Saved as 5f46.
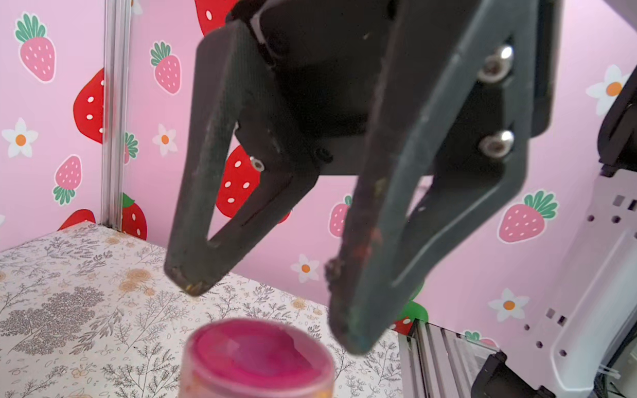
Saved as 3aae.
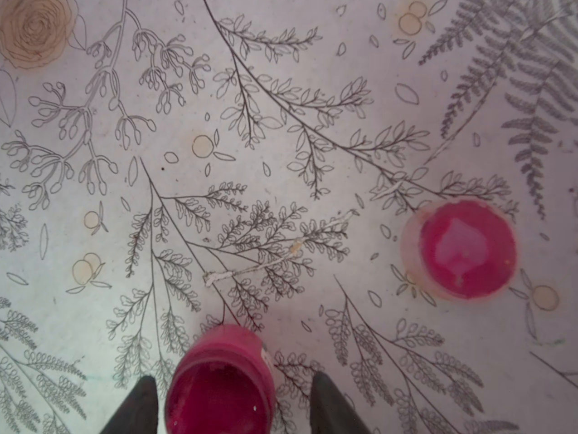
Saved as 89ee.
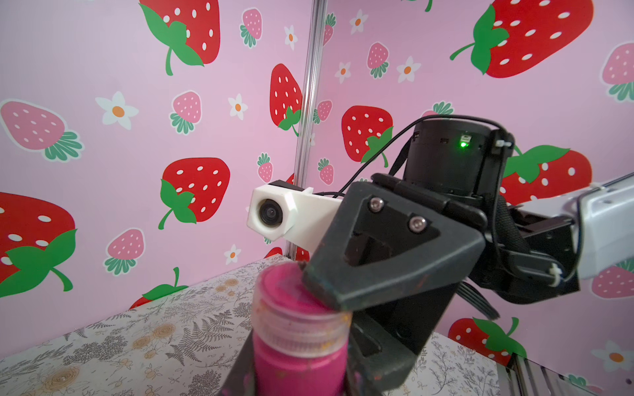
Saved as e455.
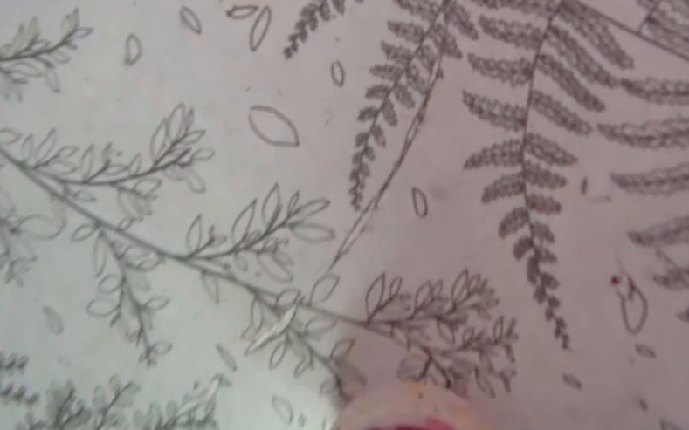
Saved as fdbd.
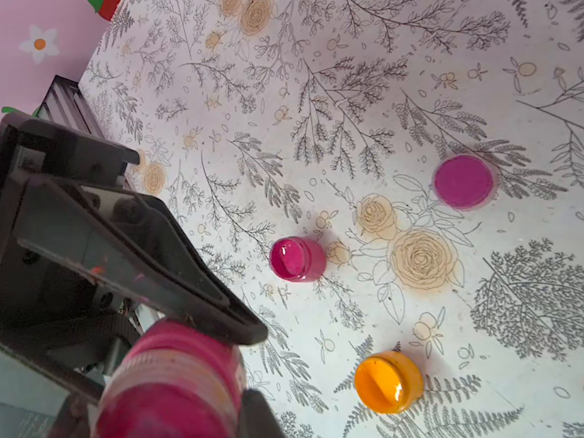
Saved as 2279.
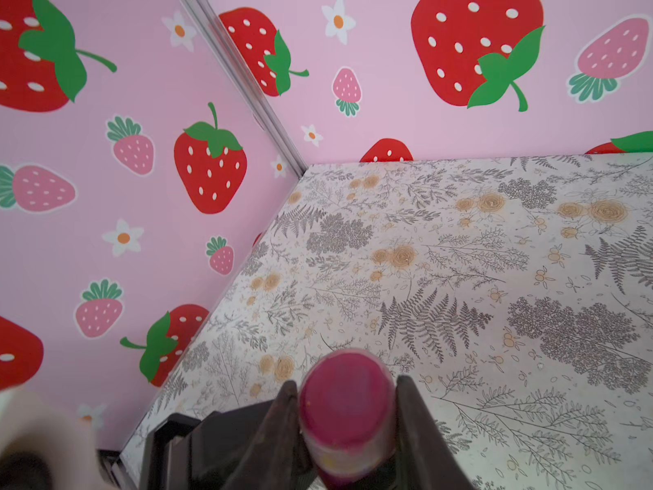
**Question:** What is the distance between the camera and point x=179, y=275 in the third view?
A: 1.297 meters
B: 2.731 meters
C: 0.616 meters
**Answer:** C

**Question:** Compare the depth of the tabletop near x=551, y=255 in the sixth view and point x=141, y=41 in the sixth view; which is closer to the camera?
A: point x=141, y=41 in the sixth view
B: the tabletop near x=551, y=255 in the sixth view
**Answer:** B

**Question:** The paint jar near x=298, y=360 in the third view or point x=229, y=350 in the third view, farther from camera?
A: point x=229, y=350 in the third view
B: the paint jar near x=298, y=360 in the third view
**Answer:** A

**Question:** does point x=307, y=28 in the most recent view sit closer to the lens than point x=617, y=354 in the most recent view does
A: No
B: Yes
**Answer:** A

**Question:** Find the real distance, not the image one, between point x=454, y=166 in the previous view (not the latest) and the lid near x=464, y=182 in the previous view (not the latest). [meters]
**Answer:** 0.011 meters

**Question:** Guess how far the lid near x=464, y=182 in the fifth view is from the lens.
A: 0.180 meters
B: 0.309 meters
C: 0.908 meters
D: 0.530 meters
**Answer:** B

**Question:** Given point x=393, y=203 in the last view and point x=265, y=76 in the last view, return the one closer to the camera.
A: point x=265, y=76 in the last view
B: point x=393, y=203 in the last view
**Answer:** B

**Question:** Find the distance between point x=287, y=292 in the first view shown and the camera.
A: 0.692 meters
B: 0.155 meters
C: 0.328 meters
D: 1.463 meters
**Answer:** A

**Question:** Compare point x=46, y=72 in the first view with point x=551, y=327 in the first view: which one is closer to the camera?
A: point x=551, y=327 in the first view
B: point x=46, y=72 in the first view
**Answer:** A

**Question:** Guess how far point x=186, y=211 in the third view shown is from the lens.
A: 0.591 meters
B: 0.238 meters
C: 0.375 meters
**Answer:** A

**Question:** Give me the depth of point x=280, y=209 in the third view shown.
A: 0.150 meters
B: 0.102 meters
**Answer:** A

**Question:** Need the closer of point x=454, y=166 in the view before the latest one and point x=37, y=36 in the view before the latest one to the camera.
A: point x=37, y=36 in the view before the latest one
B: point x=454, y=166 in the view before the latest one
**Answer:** B

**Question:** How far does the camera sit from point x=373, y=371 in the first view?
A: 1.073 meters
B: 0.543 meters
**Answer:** B

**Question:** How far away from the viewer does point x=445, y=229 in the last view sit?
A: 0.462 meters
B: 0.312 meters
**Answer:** A

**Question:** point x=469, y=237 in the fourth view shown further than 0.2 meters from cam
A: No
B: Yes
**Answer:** A

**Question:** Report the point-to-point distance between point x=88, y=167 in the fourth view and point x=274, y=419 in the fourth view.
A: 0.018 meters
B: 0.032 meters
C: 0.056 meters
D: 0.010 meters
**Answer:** C

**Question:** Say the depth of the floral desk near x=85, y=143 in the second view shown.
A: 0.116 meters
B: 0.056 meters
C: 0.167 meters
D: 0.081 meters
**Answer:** A

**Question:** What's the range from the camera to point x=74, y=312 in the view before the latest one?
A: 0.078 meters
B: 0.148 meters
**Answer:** B

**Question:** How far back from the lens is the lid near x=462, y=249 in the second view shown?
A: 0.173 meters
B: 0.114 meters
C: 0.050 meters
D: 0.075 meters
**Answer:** B

